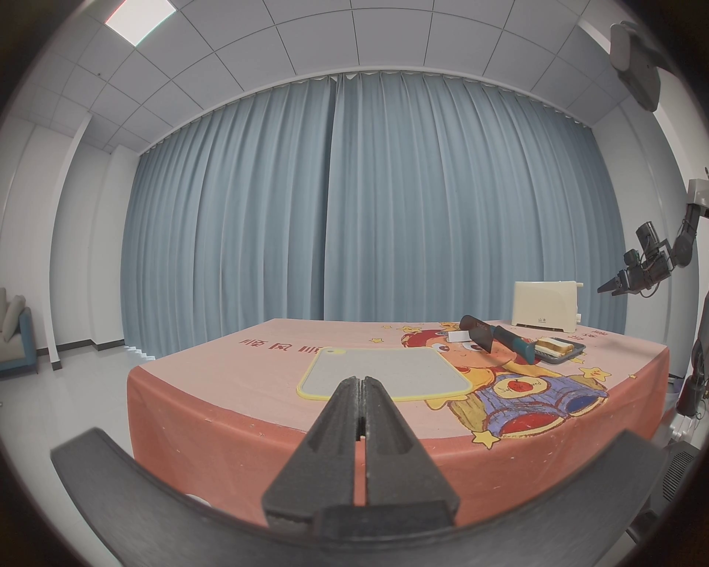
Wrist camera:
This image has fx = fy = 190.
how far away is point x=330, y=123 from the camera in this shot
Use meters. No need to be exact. About 1.27 m.
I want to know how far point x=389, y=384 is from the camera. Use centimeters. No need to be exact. About 26 cm.
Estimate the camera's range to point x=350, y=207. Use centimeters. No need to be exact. About 125 cm.
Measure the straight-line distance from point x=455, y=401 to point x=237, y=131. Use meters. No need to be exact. About 2.30 m.
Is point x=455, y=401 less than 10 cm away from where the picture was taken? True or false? False.
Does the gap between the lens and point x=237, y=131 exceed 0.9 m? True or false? True.
